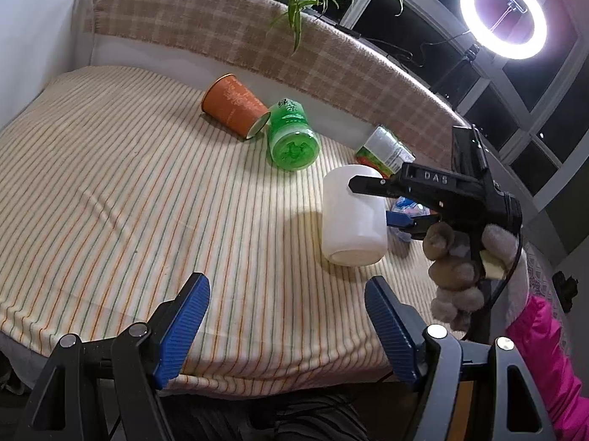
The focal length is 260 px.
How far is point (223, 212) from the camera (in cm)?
26.7
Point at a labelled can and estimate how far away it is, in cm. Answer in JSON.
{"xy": [385, 149], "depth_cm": 44.8}
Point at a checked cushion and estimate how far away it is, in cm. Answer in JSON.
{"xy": [241, 28], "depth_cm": 34.8}
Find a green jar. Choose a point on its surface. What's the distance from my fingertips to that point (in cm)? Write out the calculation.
Where the fingertips would meet: at (283, 279), depth ≈ 13.1 cm
Green jar: at (293, 136), depth ≈ 32.3 cm
Ahead = object depth - fingertip depth = 32.3 - 13.1 = 19.2 cm
Right of the fingertips ≈ 1.1 cm
Down from the fingertips ≈ -13.0 cm
Distance = sqrt(ahead^2 + right^2 + down^2) = sqrt(19.2^2 + 1.1^2 + (-13.0)^2) = 23.2 cm
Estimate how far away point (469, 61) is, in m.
0.466
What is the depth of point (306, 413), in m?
0.322
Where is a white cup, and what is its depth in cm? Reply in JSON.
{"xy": [354, 219], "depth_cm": 25.3}
